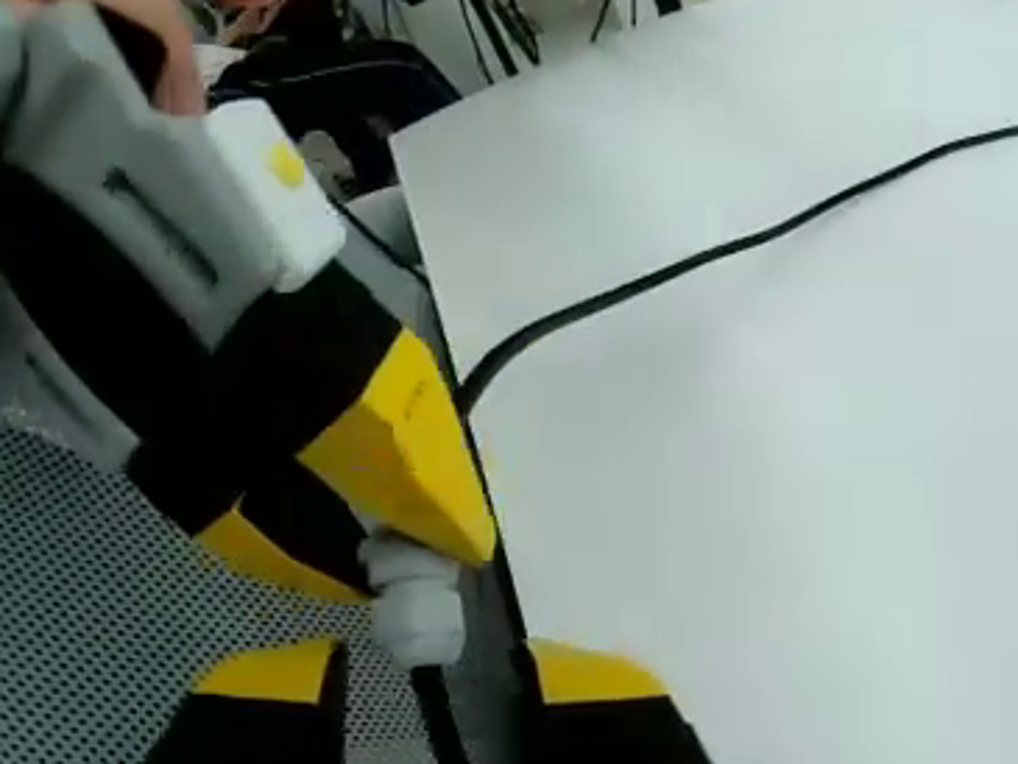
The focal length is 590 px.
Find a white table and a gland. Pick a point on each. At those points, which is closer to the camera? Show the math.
White table: pixel (885, 553), depth ≈ 18.5 cm
Gland: pixel (416, 600), depth ≈ 11.1 cm
Depths: 11.1 < 18.5
Closer to the camera: gland
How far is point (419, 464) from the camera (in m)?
0.097
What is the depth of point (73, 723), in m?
0.145
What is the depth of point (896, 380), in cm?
21.7
